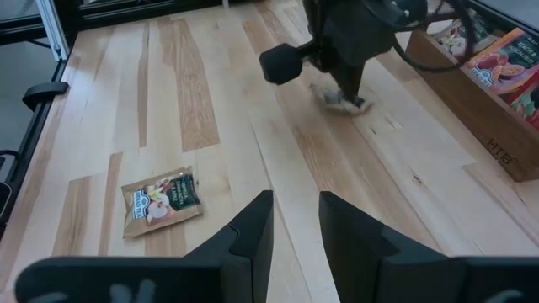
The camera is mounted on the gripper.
In this image, how far are the gripper's fingertips from the wooden tray at 504,133 in cm? Reply in plain English.

29.1 centimeters, roughly.

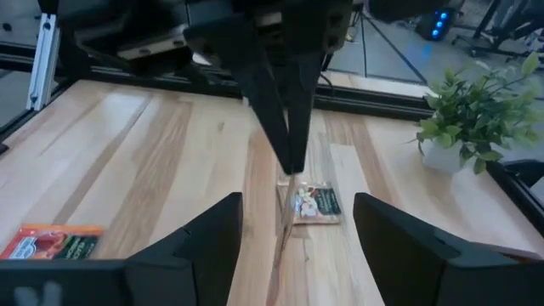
In this image, how far are the gripper's fingertips from the red packet at 40,241 in cm? Reply in plain English.

28.8 centimeters, roughly.

